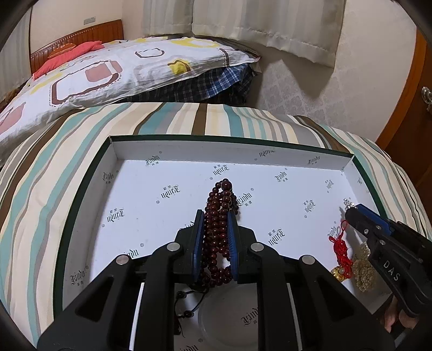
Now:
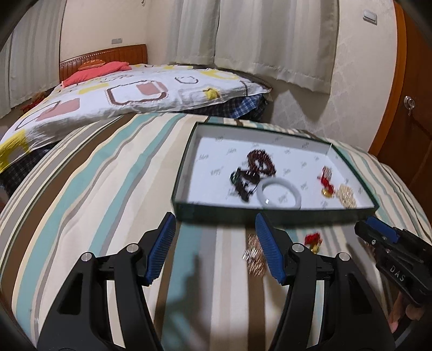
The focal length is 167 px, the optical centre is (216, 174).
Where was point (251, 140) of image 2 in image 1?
[215, 158]
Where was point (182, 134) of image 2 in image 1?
hidden
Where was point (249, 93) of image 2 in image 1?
[231, 63]
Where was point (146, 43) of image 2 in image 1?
[122, 17]
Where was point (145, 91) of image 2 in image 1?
[94, 76]
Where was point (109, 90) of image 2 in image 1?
[55, 83]
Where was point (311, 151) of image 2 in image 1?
[321, 169]
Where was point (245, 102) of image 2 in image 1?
[225, 74]
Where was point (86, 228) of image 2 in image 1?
out of view
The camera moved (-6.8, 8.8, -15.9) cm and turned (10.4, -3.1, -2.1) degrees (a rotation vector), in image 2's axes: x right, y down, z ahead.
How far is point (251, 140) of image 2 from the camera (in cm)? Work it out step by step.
In image 1: (215, 158)
Lens distortion: small
Corrected for the turn = (215, 158) rotated by (-10.4, 3.1, 2.1) degrees = (224, 189)
Parallax in y = 189 − 140 = 49 px
Pixels from centre = 189 − 174 = 15 px
Depth = (focal length × move down − pixels from centre × move ahead) / parallax = (167 × 8.8 − 15 × (-15.9)) / 49 = (1469.6 − (-238.5)) / 49 = 1708.1 / 49 = 34.9 cm
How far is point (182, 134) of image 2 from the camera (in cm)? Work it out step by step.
In image 1: hidden, so can't triangulate
Depth by eye ≈ 35.0 cm
